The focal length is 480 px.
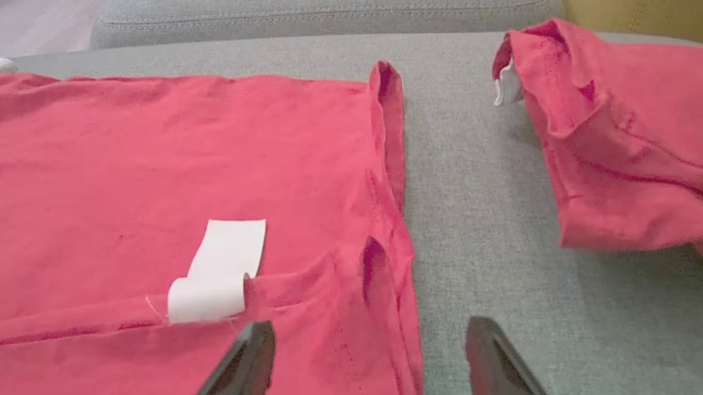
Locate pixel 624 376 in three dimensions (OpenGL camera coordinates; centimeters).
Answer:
(9.3, -6.0, -15.2)

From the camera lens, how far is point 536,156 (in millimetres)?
245

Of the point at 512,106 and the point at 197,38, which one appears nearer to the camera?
the point at 512,106

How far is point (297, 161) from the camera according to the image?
23.9cm

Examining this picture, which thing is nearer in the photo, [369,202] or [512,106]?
[369,202]

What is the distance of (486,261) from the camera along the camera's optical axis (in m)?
0.191

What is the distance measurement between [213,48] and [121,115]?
12.3 centimetres

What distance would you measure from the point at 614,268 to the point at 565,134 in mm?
65

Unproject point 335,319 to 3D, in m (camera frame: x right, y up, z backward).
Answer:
(-0.005, -0.039, -0.149)

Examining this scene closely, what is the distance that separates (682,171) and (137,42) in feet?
1.809

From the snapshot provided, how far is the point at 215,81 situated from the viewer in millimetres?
292

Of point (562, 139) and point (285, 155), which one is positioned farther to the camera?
point (285, 155)

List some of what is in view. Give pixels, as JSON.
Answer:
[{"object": "tag", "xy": [219, 268]}]

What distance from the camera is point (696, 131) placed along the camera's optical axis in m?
0.162

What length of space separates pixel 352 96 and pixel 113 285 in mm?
165

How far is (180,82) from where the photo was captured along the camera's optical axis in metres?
0.294

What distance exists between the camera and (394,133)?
25.7cm

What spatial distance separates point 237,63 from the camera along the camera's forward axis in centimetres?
34.4
